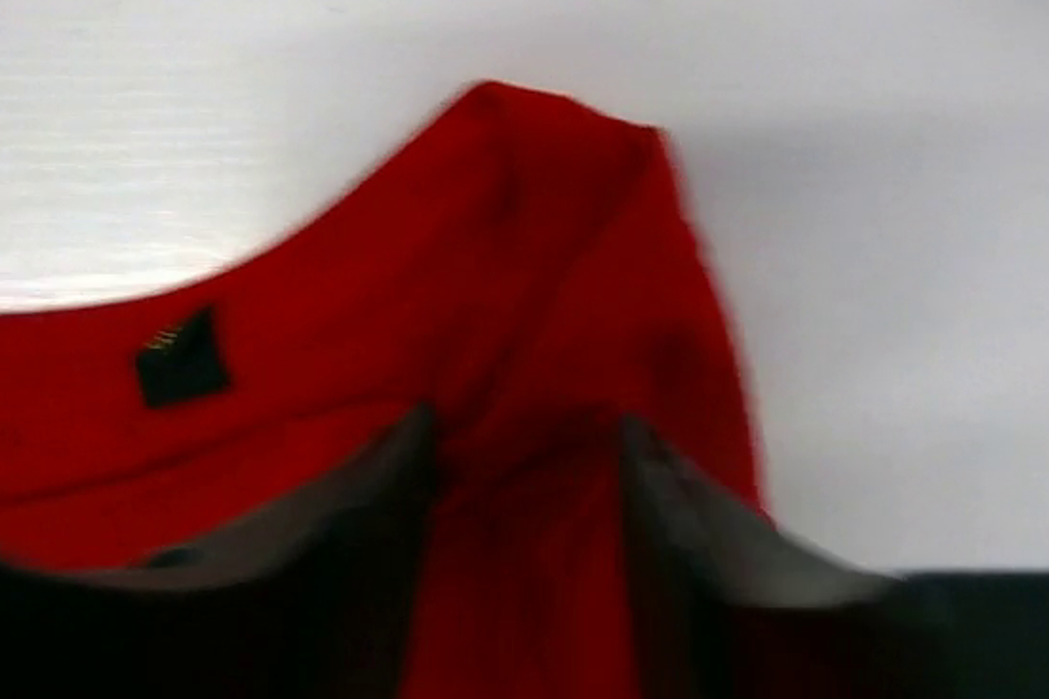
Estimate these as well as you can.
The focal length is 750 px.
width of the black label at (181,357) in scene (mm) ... 17
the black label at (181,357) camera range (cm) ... 15
